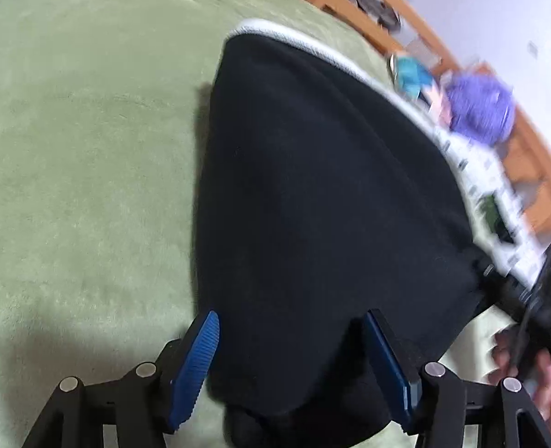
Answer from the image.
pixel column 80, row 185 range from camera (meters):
0.135
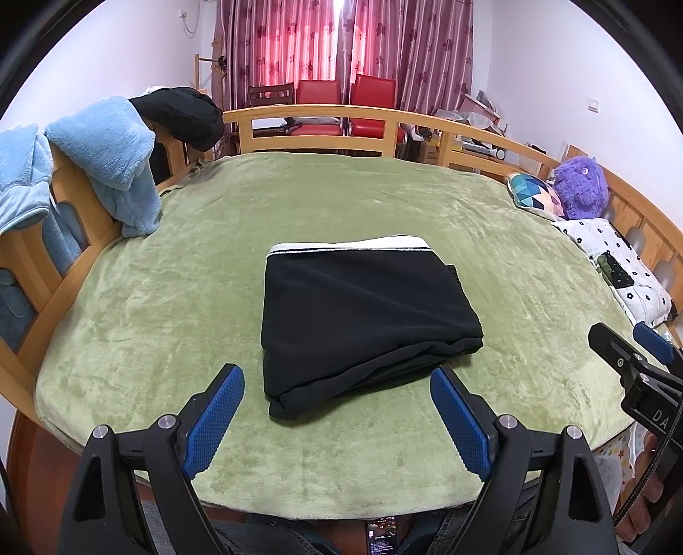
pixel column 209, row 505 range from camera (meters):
0.208
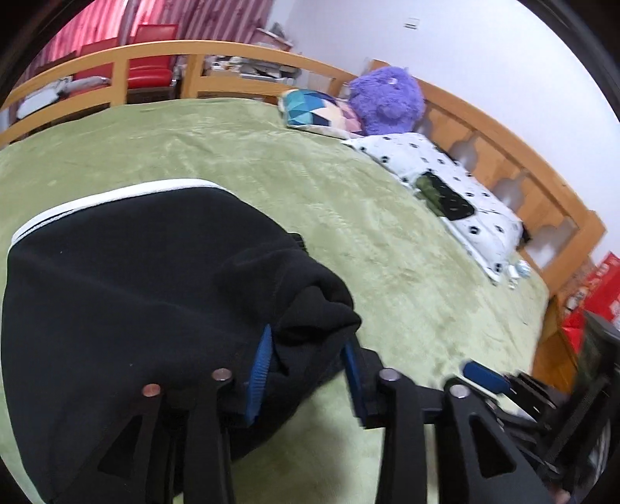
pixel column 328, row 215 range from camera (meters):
0.400
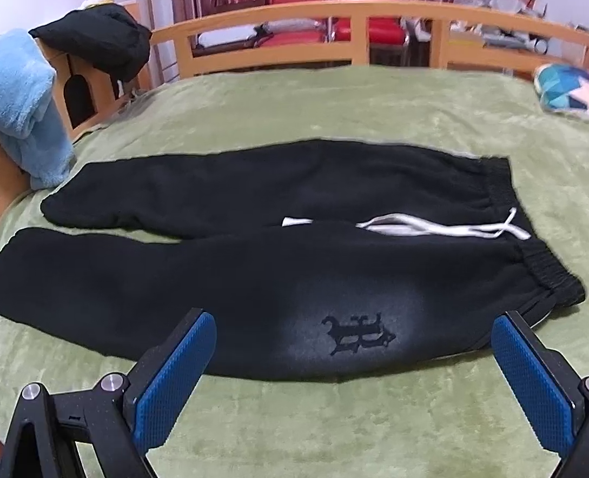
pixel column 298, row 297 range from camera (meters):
0.354
